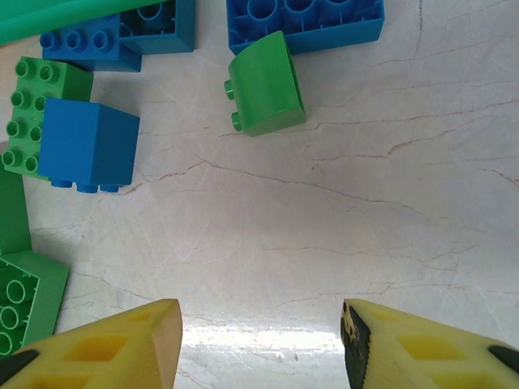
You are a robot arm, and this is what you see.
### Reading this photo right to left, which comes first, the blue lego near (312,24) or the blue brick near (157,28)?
the blue lego

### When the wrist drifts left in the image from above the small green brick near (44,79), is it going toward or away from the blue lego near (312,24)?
away from

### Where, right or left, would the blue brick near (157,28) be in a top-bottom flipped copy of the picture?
left

